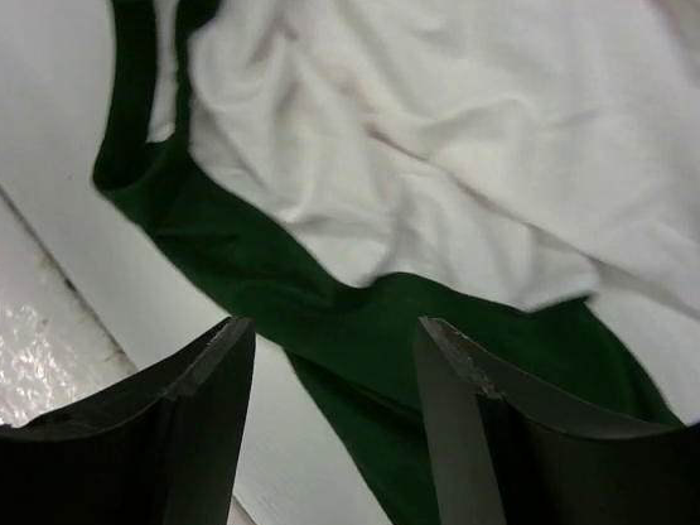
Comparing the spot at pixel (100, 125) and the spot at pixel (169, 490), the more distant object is the spot at pixel (100, 125).
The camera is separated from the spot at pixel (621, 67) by 24cm.
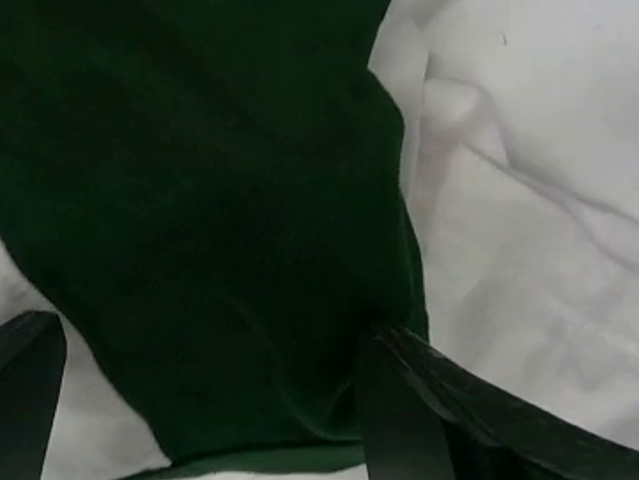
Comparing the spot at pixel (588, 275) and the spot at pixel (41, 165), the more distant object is the spot at pixel (588, 275).
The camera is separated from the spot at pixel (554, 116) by 24cm.
